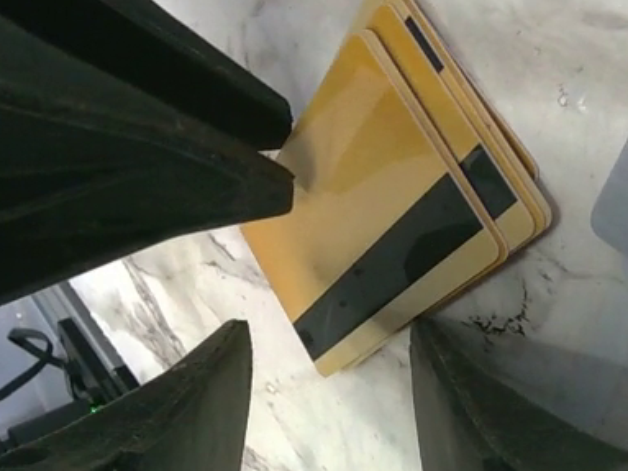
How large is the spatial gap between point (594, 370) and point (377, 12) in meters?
0.081

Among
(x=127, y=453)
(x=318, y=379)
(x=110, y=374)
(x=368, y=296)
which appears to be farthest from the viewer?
(x=110, y=374)

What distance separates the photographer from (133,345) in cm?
36.9

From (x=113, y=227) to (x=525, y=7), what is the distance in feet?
0.312

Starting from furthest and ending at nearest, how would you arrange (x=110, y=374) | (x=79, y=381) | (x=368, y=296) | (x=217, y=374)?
1. (x=79, y=381)
2. (x=110, y=374)
3. (x=368, y=296)
4. (x=217, y=374)

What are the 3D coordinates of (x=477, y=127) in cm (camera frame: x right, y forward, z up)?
(3.0, 11.6, 2.0)

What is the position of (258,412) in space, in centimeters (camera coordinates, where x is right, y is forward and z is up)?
(-2.1, 24.8, -6.8)

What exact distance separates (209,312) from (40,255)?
122 mm

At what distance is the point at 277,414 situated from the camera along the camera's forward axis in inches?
9.20

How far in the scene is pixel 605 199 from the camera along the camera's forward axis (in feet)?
0.315

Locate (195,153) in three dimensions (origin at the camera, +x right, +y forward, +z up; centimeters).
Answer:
(-2.3, 12.9, 1.6)

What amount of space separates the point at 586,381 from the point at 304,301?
0.084 meters

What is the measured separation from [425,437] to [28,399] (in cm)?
43.4

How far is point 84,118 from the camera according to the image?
4.48 inches

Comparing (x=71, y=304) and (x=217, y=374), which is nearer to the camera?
(x=217, y=374)

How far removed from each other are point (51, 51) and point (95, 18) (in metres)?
0.022

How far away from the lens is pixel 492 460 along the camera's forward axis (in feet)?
0.217

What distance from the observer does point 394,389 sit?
0.168 meters

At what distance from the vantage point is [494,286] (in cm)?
12.8

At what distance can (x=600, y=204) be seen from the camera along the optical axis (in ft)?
0.318

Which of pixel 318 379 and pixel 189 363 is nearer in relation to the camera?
pixel 189 363

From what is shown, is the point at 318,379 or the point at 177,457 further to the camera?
the point at 318,379

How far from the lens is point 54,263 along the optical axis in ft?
0.466
